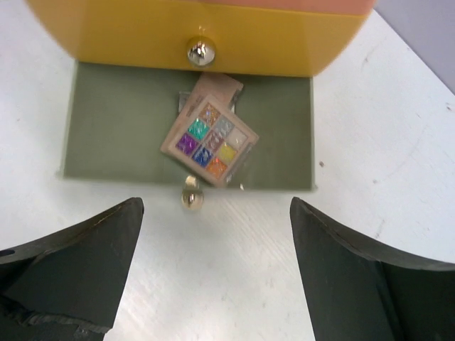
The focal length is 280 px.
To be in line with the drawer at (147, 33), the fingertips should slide 5.0 cm left.
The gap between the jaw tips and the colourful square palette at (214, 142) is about 14.5 cm.
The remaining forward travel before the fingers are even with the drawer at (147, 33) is 11.5 cm.
